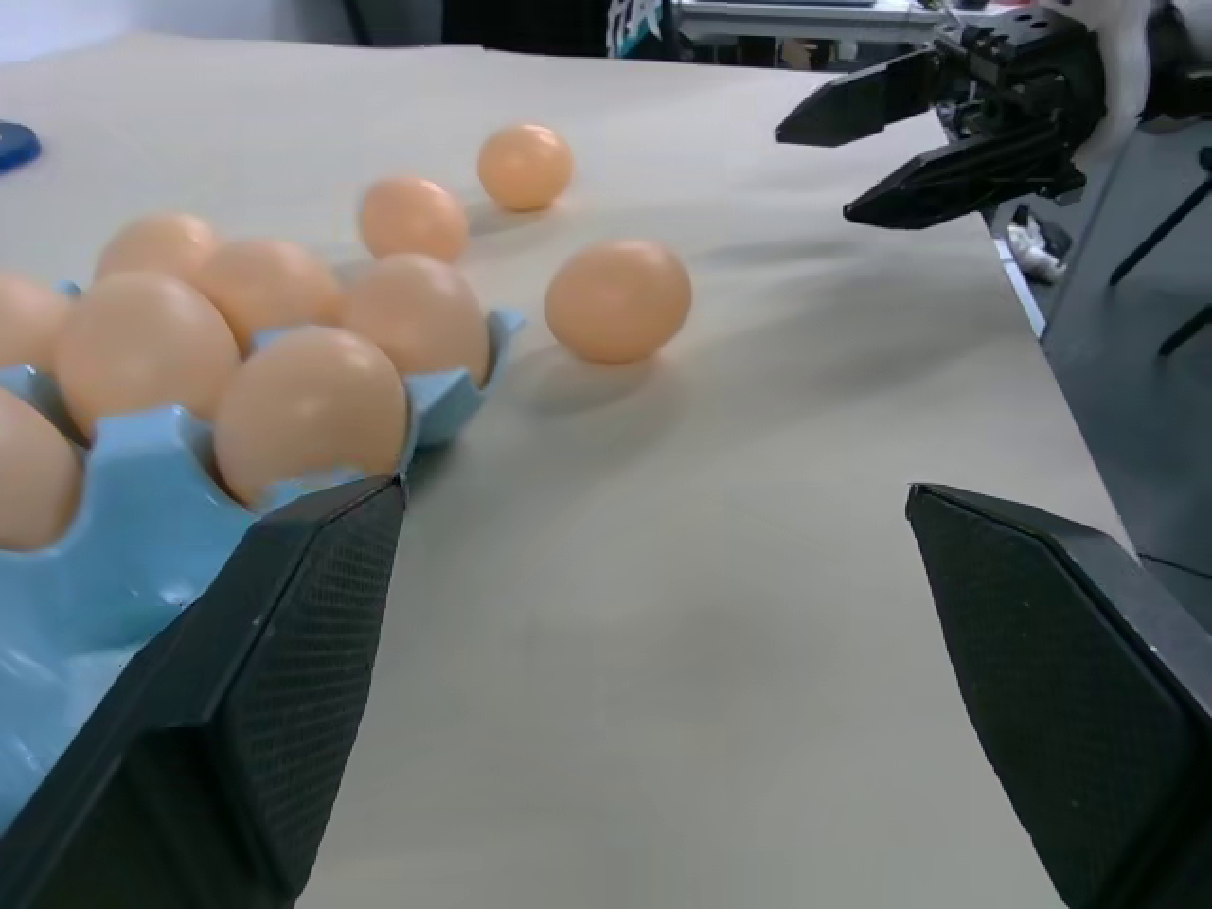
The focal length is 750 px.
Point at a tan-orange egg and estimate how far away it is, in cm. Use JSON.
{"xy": [313, 406], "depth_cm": 16.1}
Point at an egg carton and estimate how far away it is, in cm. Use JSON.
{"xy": [154, 531], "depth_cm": 15.9}
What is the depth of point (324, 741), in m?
0.074
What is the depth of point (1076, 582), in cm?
6.9
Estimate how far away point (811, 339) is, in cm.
28.5
